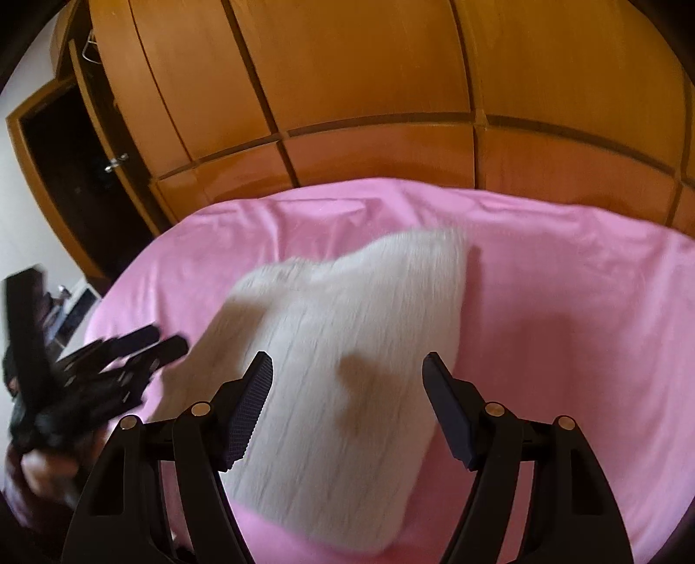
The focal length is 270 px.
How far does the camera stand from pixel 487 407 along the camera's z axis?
0.07 m

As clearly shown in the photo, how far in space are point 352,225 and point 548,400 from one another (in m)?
0.35

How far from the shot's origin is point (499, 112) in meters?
0.26

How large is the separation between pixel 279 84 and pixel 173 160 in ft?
1.48

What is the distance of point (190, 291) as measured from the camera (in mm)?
435

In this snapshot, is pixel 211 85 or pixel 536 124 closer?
pixel 536 124

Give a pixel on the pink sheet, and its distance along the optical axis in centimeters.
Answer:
(565,304), 22.6 centimeters

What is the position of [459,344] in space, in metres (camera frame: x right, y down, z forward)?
(0.110, 0.049, 0.243)

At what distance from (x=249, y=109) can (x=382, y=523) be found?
0.62m

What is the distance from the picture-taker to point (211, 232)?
0.54 m

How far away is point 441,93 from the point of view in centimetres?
27.4

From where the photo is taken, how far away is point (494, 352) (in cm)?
22.4

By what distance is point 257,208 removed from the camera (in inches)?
20.78

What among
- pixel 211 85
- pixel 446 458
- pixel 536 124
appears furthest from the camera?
pixel 211 85

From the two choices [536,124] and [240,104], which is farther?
[240,104]

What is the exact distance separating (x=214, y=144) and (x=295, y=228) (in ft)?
1.06

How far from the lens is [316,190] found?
483 mm

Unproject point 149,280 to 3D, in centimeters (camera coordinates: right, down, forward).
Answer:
(-47.1, -3.1, 51.4)
